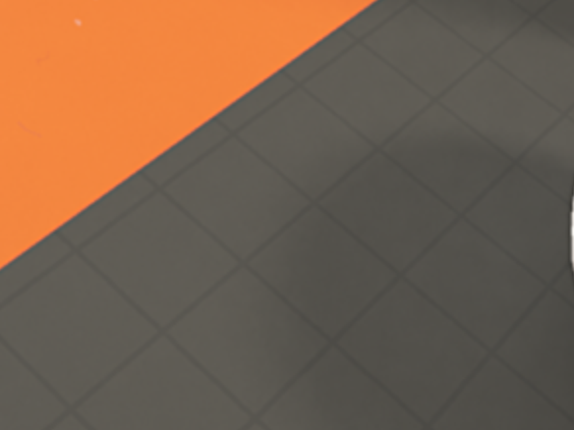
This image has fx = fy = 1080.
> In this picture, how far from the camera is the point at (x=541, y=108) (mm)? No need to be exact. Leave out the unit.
332
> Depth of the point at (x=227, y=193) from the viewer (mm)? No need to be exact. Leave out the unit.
281
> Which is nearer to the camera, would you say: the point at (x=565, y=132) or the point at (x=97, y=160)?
point at (x=97, y=160)
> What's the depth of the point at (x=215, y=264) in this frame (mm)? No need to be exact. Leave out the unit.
267
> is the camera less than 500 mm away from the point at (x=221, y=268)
yes
